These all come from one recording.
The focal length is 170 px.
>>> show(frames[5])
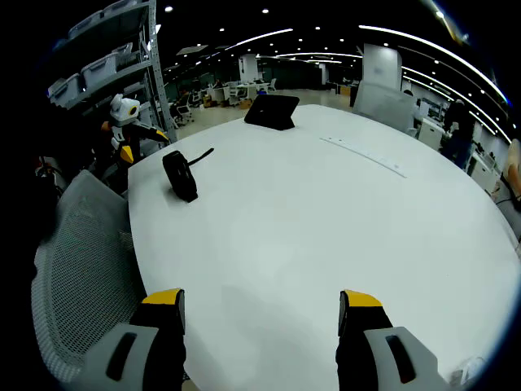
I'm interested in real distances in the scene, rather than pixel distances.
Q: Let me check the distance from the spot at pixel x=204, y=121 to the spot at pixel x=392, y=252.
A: 377.7 cm.
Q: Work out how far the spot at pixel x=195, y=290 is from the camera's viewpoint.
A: 19.1 cm.
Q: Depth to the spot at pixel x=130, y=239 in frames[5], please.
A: 28.8 cm.
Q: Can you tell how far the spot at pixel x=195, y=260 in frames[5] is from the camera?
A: 22.4 cm.
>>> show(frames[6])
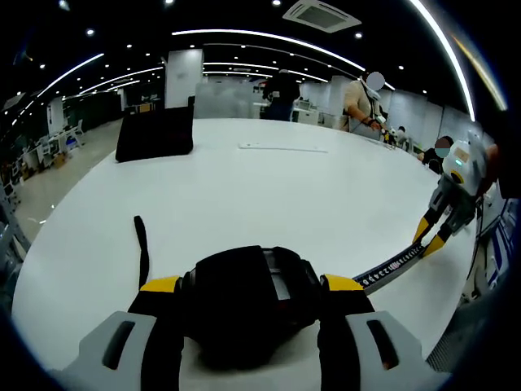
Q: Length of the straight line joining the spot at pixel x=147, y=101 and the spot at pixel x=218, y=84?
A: 467.9 cm.
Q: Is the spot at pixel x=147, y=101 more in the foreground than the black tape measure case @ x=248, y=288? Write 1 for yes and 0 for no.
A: 0
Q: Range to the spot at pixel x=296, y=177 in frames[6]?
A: 36.3 cm.
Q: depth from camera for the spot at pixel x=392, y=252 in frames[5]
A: 19.8 cm.
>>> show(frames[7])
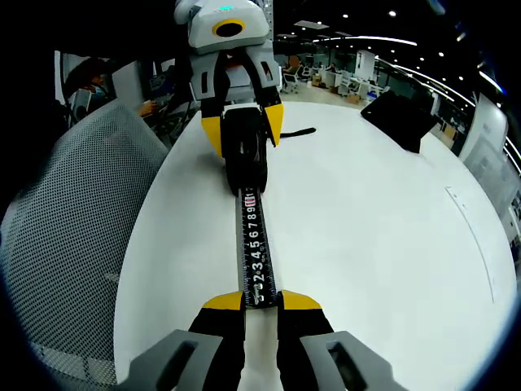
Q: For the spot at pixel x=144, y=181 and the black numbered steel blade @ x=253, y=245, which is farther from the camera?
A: The spot at pixel x=144, y=181.
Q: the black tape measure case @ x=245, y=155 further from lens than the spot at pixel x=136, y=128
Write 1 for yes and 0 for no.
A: 0
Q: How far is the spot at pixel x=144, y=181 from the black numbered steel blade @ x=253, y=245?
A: 23.7 cm.
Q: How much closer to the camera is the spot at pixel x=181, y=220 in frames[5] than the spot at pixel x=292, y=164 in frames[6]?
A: 14.2 cm.
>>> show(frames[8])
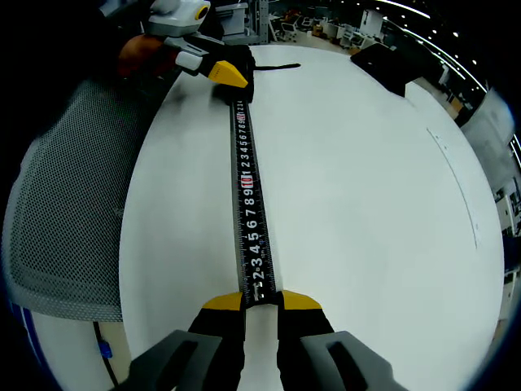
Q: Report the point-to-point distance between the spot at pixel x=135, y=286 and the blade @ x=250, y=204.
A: 14.0 cm.
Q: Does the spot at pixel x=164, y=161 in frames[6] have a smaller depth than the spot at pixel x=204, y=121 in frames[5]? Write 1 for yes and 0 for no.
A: 1
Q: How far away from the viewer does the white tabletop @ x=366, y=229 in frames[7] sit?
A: 15.8 cm.
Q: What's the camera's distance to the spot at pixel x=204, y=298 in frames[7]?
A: 12.1 cm.
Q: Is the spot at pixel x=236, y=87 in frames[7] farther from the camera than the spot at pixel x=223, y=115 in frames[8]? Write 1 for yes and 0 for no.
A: 1
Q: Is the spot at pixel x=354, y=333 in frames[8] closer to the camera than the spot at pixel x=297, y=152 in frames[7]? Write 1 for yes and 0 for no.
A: 1
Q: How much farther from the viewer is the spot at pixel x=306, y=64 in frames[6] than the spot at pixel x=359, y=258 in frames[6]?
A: 460.0 cm.
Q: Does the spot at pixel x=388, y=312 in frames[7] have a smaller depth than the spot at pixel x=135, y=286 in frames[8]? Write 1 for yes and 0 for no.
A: 1
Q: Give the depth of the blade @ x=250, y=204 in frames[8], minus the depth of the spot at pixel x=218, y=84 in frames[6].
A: -99.7 cm.
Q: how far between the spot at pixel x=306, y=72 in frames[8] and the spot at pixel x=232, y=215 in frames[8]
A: 30.6 cm.
